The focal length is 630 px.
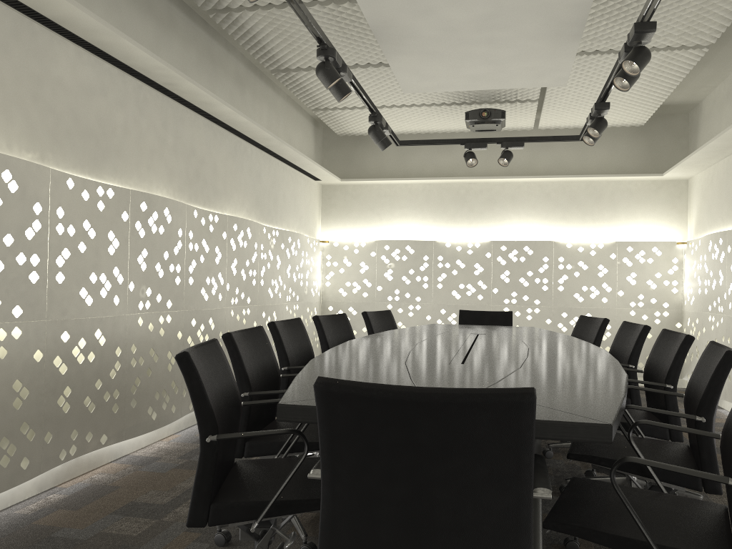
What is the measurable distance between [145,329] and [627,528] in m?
2.73

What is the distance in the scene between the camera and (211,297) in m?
4.20

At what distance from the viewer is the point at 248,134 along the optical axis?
4.63 m

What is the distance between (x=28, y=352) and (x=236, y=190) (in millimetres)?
2362

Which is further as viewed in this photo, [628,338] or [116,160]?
[628,338]

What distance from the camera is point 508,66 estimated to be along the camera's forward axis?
11.4ft

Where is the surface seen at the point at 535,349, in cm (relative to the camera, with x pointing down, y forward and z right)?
(34, 290, 78)

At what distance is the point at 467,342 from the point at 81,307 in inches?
73.2

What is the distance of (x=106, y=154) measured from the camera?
126 inches

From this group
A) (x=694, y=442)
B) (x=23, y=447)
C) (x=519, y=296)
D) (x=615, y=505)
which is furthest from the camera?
(x=519, y=296)

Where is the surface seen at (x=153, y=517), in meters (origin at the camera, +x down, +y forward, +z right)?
(0.96, 2.50, -0.84)

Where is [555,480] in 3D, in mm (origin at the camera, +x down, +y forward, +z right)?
(1005, 3100, 924)

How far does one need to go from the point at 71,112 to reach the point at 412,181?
4126mm

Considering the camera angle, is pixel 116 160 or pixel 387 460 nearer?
pixel 387 460

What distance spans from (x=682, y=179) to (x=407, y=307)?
2.96 meters

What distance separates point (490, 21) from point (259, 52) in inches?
75.7

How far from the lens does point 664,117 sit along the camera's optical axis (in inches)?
245

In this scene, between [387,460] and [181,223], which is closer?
[387,460]

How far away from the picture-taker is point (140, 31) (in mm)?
3468

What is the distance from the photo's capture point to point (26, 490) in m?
2.69

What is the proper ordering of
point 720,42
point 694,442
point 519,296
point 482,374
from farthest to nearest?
point 519,296
point 720,42
point 694,442
point 482,374

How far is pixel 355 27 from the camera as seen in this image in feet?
12.6

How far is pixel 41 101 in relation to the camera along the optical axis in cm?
273
